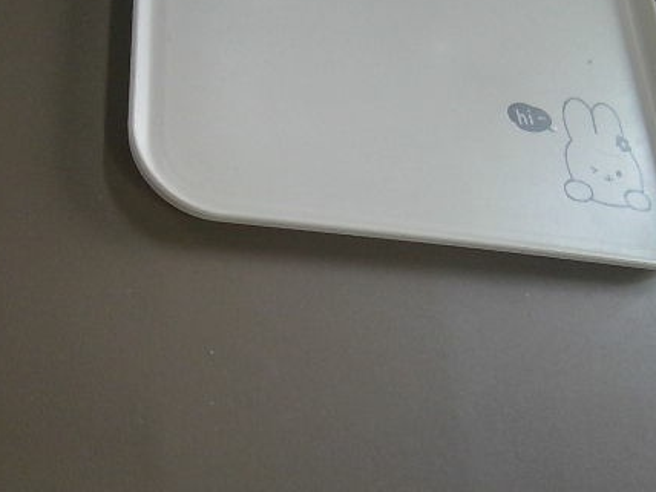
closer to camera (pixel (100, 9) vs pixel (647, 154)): Pixel (100, 9).
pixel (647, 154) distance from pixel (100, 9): 0.295 m.
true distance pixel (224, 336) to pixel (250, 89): 0.106 m.
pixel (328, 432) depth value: 0.266 m.
